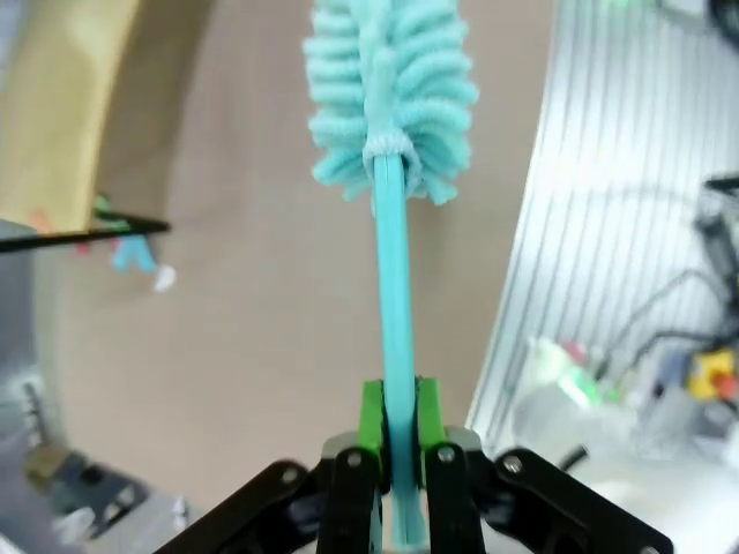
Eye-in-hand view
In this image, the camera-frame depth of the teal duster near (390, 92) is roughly 0.130 metres.
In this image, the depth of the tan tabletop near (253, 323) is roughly 0.474 metres.
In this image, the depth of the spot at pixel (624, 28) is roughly 0.503 metres.
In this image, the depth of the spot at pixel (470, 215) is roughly 0.436 metres.
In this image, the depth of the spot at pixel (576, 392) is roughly 0.531 metres.
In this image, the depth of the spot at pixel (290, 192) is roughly 0.447 metres.
